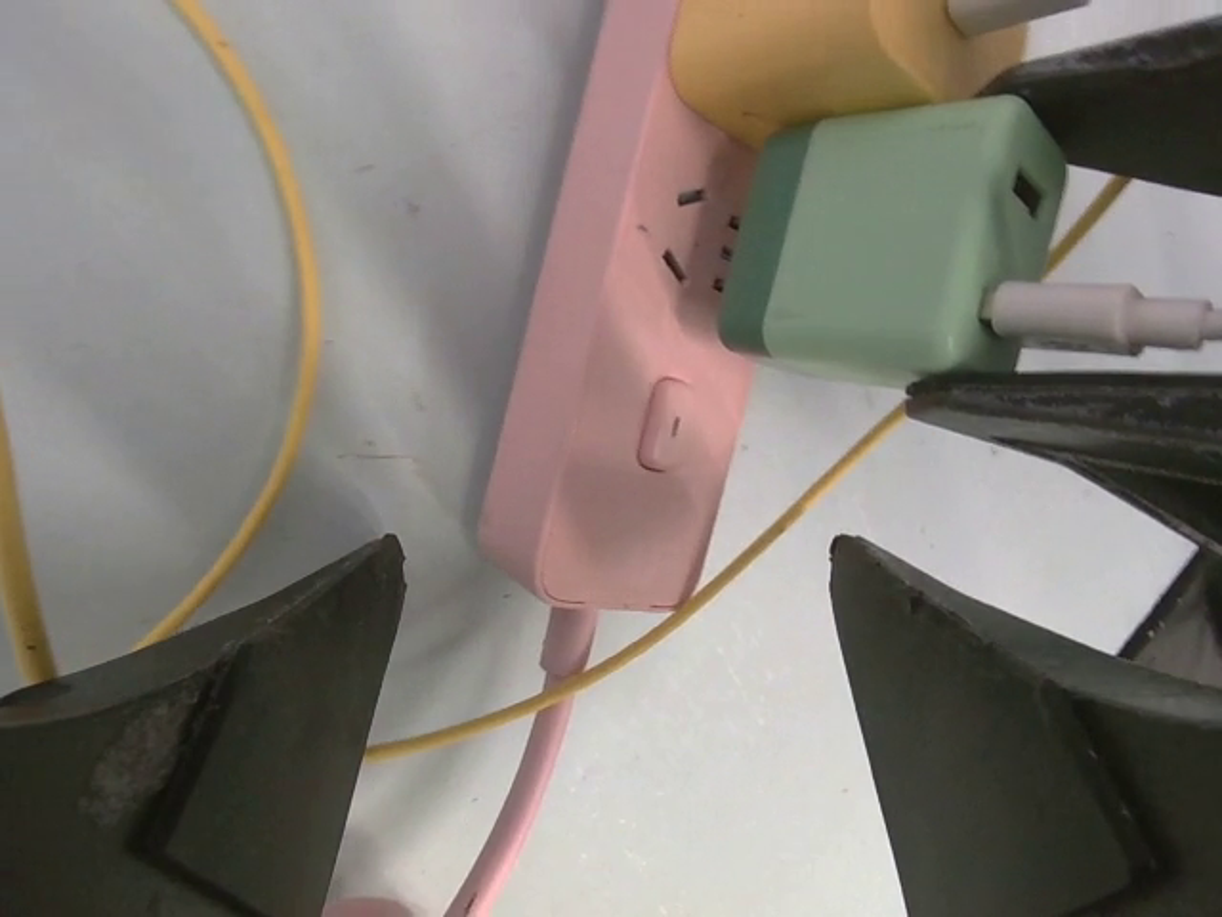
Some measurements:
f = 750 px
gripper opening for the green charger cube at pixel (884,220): 4.9cm
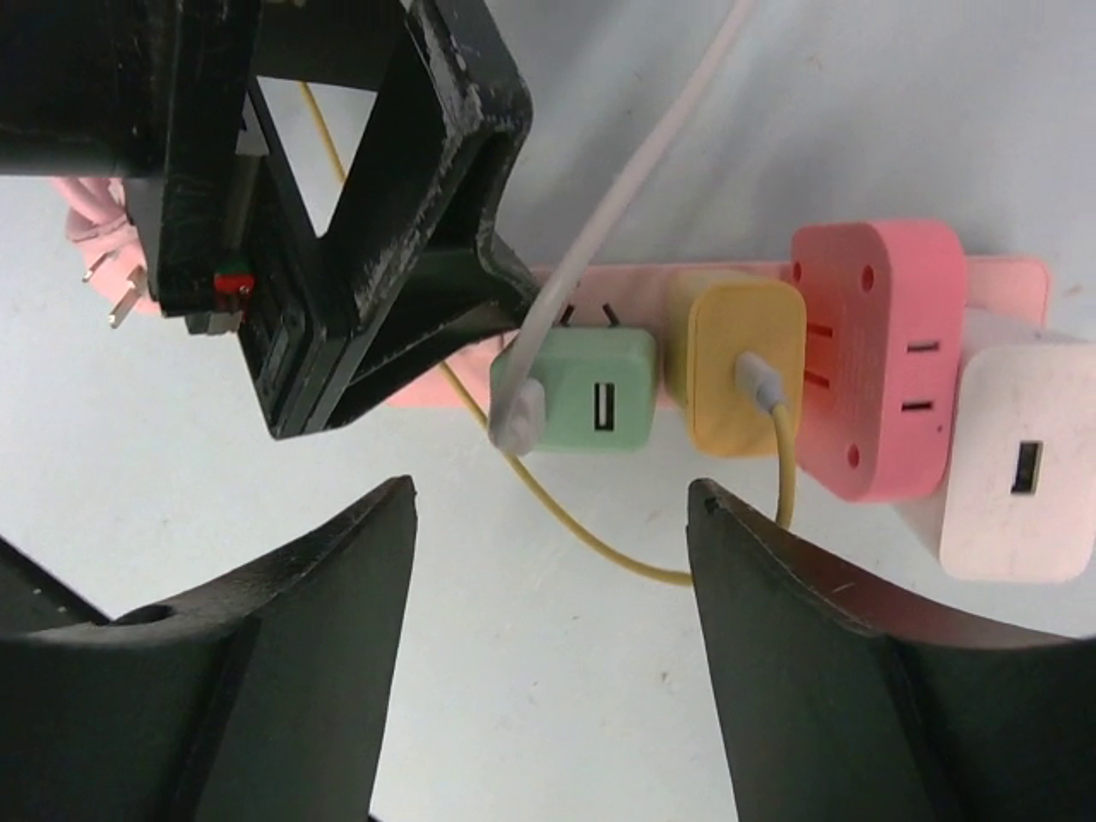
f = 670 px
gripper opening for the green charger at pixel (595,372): 2.8cm
